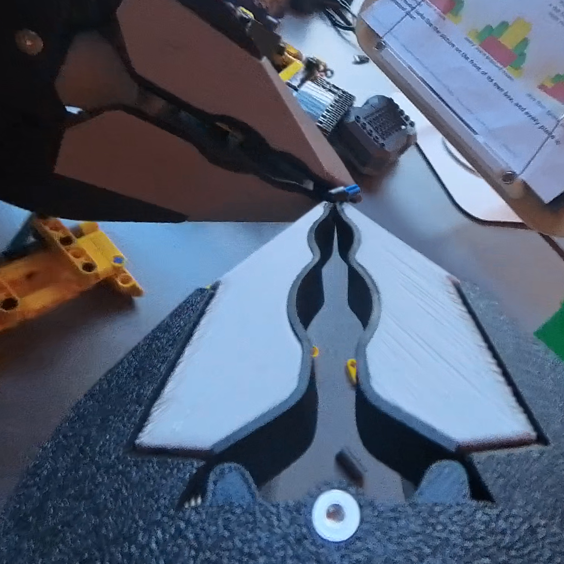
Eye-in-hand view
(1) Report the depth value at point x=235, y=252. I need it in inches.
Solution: 10.8 in.
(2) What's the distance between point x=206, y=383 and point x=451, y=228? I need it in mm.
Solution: They're about 359 mm apart.
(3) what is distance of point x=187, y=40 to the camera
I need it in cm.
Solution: Estimated at 12.6 cm.
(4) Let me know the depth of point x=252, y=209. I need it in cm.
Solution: Somewhere near 15.1 cm.
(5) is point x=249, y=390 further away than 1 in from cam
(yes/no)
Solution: Yes.
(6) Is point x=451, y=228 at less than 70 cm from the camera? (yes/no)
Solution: Yes.
